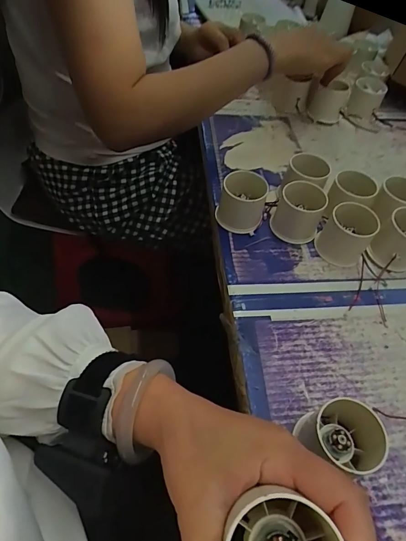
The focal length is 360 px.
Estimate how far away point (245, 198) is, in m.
0.394
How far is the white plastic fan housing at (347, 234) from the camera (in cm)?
40.6
